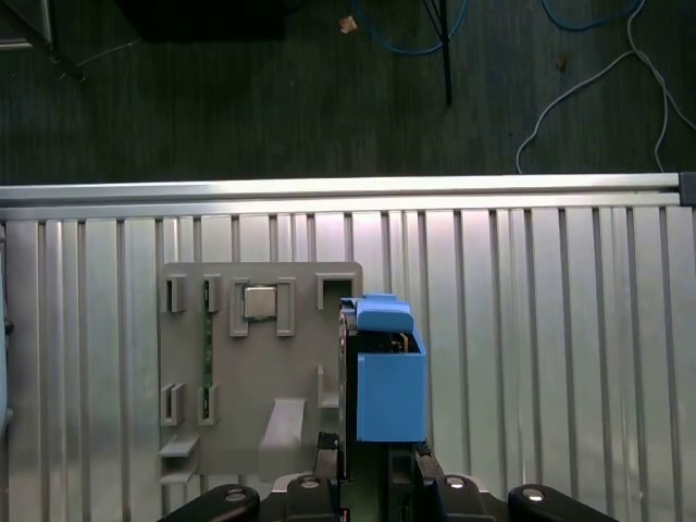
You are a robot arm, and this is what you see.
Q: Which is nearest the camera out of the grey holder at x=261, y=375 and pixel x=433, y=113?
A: the grey holder at x=261, y=375
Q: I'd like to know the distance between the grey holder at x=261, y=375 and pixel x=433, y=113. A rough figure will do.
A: around 107 centimeters
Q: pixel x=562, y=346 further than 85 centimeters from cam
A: no
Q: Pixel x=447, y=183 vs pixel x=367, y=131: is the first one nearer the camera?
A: yes
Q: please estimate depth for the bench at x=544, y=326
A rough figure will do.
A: around 47 centimeters
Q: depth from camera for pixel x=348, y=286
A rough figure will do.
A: around 45 centimeters
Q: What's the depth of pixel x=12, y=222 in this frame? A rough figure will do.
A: around 43 centimeters
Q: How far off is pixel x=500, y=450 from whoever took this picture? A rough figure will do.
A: around 46 centimeters
